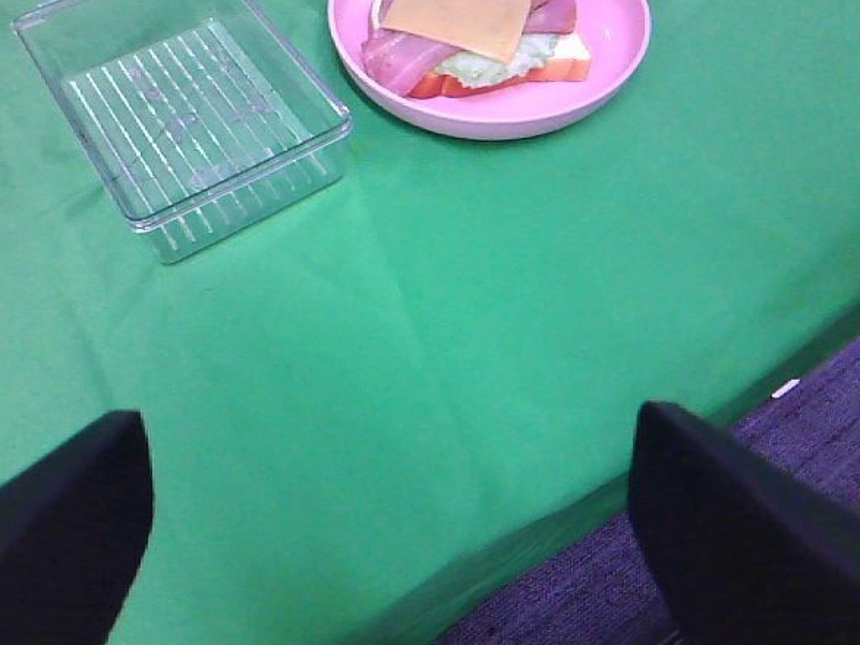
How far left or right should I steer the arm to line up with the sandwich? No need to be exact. right: 0.05 m
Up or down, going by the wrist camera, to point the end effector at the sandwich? up
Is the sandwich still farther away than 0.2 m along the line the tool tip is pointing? yes
